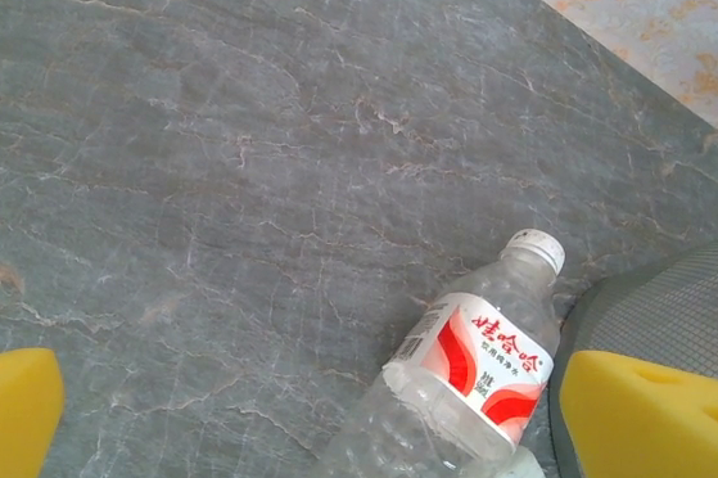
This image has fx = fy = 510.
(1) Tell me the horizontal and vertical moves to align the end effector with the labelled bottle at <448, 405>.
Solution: 6.2 centimeters right, 11.3 centimeters down
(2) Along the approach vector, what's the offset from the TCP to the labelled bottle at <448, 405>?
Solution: ~9.1 centimeters
